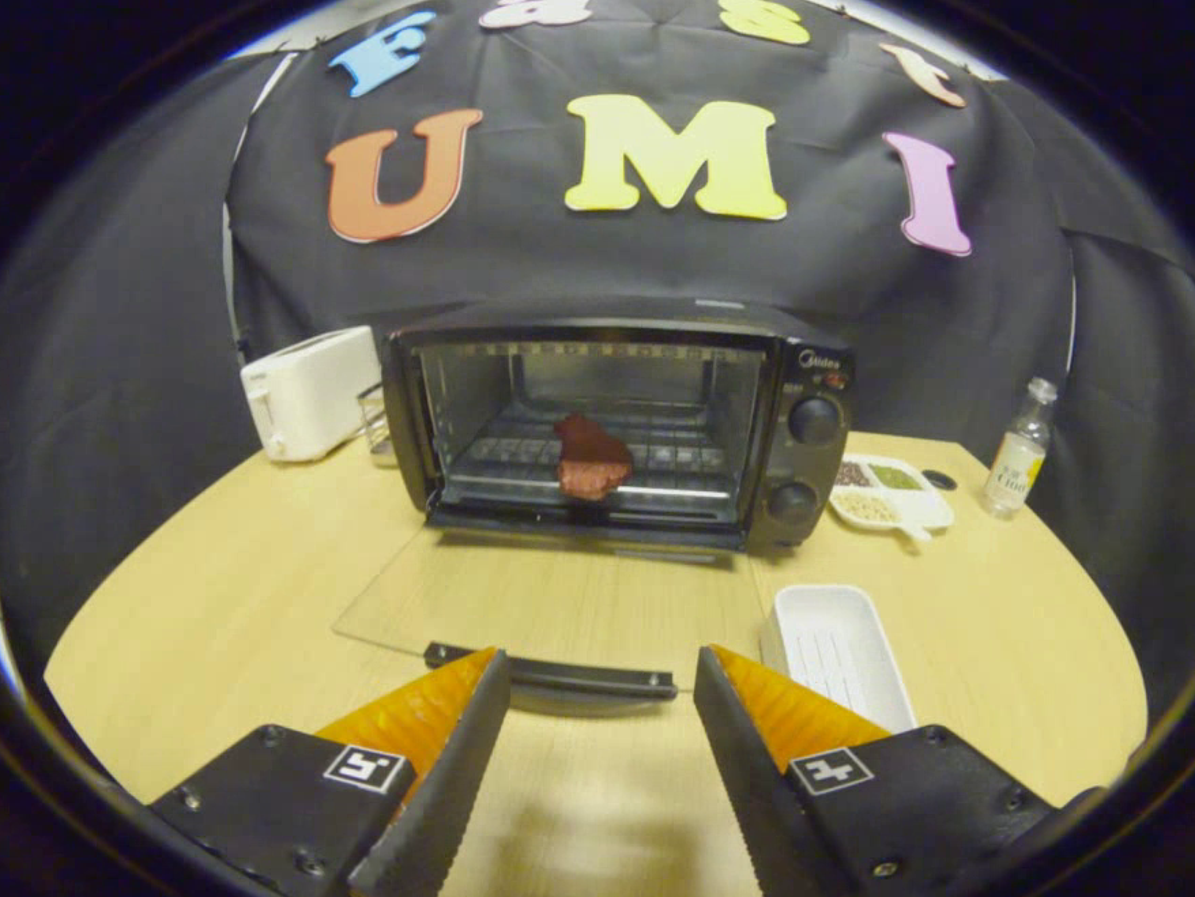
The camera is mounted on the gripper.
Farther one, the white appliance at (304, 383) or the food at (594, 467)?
The white appliance

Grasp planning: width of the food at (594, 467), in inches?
2.3 in

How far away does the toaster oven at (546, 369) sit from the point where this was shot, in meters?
0.527 m

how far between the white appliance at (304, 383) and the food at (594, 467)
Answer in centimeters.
40.9 cm

